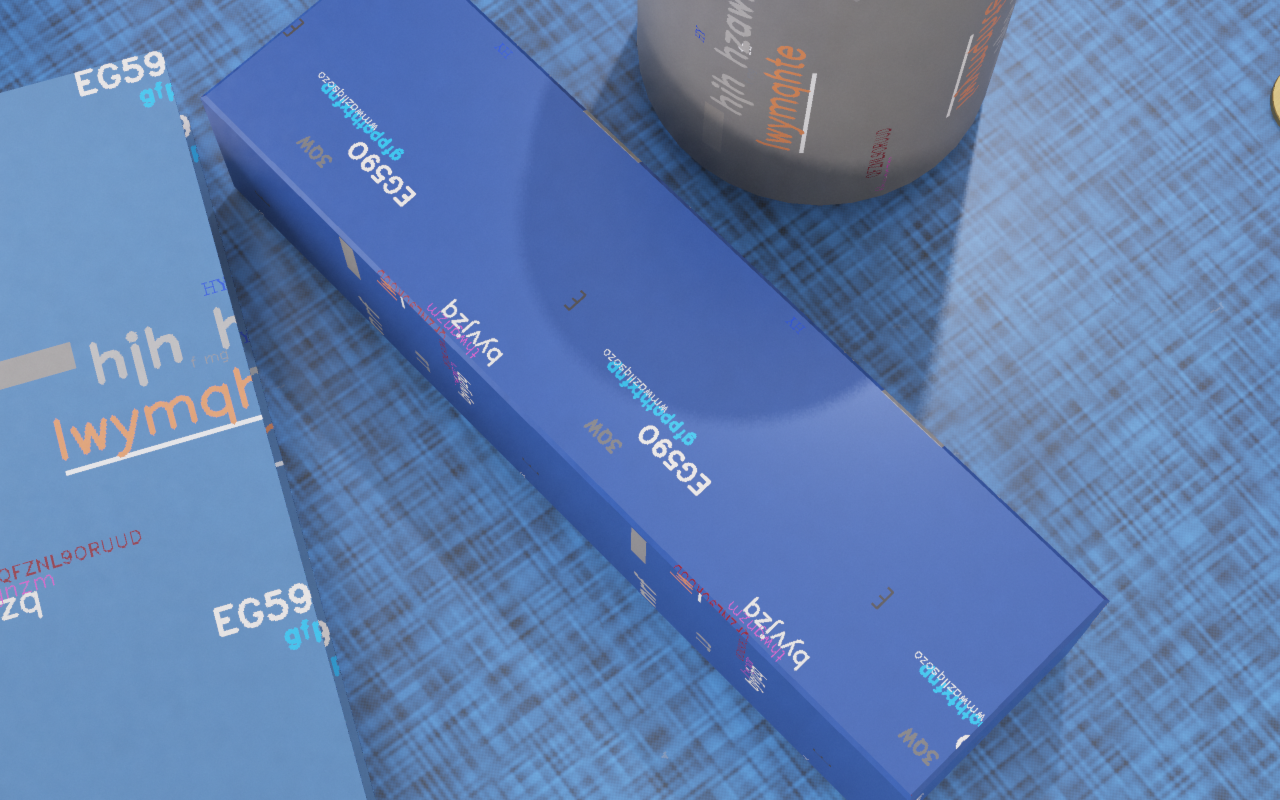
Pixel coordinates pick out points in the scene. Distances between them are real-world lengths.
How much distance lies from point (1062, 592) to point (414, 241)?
12.4 centimetres

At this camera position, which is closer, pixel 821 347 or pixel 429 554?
pixel 821 347

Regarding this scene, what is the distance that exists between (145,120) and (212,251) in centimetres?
2.9

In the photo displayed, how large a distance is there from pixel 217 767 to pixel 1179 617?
171 mm

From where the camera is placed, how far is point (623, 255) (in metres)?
0.391

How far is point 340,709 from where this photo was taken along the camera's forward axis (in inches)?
14.84

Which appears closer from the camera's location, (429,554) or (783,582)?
(783,582)

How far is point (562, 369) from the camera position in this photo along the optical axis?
1.261 ft

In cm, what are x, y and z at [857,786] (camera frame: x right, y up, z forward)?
(3.6, -6.5, 38.4)

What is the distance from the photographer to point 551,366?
0.384m

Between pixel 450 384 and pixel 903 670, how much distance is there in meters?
0.099

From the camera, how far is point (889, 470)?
0.379m

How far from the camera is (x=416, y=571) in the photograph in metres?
0.413

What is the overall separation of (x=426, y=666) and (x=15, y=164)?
0.381 feet

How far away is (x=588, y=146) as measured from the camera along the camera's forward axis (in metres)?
0.398

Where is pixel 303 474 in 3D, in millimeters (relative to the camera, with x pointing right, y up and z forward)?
(-62, -14, 418)

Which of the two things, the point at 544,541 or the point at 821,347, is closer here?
the point at 821,347

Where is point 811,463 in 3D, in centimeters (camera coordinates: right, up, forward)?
(2.8, -1.1, 37.9)

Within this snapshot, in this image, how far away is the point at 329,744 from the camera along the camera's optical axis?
0.375 m

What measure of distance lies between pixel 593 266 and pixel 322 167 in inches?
1.99

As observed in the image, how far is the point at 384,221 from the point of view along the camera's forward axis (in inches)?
15.47
